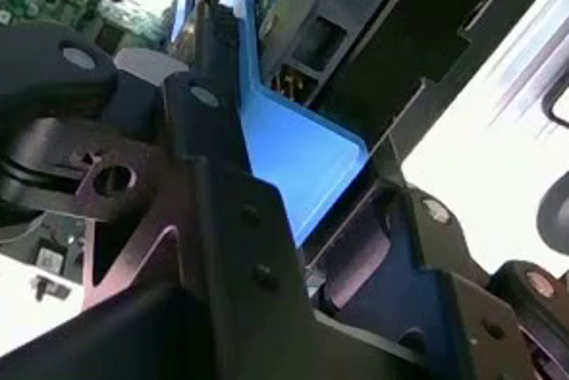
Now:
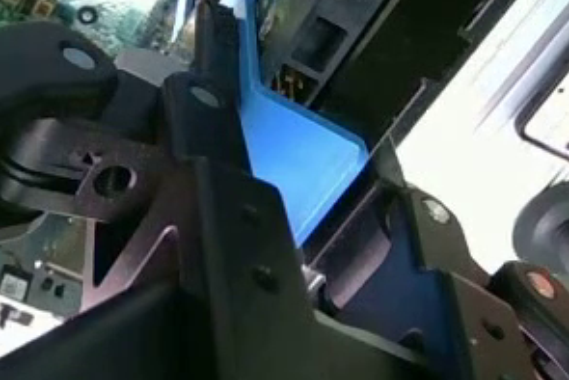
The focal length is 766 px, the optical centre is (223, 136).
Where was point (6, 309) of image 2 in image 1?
[43, 282]
